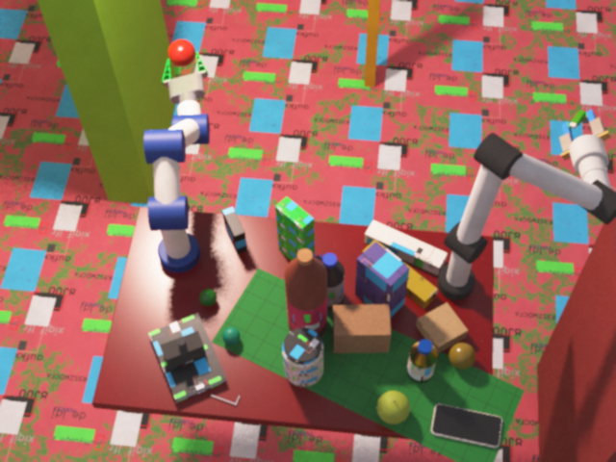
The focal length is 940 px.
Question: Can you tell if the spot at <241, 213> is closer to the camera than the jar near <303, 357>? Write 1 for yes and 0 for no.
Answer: 0

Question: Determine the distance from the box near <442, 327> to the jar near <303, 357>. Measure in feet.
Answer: 1.1 ft

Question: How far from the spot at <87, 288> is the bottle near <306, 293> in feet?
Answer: 4.3 ft

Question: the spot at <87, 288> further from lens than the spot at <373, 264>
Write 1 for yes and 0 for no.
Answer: 1

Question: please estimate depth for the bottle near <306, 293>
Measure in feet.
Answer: 6.2 ft

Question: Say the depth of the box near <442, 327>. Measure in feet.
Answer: 6.8 ft

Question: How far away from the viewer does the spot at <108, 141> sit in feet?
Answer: 9.5 ft

